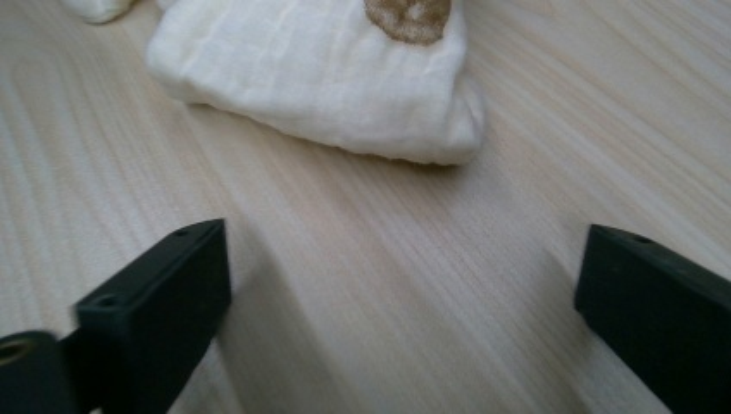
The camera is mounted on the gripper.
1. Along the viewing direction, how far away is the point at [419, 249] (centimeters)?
~10.3 cm
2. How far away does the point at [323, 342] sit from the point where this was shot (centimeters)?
~9.4 cm
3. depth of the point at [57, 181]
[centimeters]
~11.3 cm
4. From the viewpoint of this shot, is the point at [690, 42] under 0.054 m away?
no
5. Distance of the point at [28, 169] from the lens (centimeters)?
~11.5 cm
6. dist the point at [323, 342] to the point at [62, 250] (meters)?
~0.078 m
